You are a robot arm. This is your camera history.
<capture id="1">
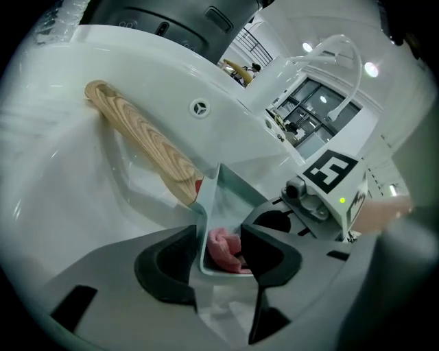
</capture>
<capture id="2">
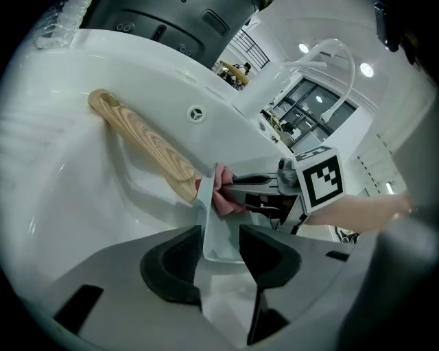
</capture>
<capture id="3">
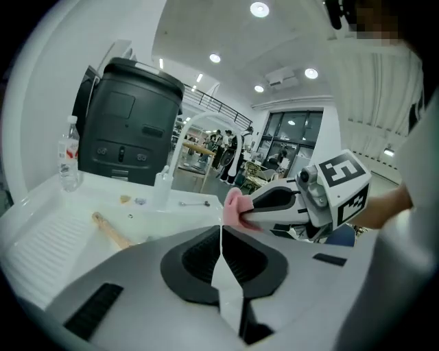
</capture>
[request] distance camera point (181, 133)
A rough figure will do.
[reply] 280 millimeters
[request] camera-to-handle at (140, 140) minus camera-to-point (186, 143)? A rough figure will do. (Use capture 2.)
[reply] -83 millimeters
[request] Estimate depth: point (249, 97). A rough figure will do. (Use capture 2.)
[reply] 160 millimeters
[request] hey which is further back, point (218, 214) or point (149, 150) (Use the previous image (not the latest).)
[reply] Point (218, 214)
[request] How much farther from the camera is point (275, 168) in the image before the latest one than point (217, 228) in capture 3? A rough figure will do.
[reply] 229 millimeters
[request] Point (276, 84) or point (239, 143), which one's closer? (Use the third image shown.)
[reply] Point (239, 143)
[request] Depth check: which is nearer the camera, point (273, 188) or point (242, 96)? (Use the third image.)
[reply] Point (273, 188)
